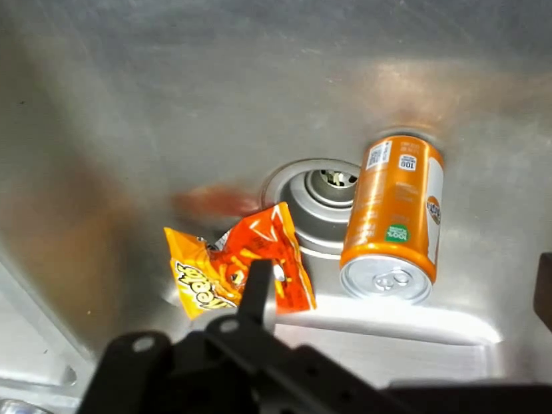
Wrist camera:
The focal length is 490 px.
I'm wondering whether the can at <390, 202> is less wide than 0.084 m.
yes

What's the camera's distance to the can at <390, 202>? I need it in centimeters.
29.0 cm or so.

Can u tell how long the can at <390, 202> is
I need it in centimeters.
Estimated 10.9 cm.

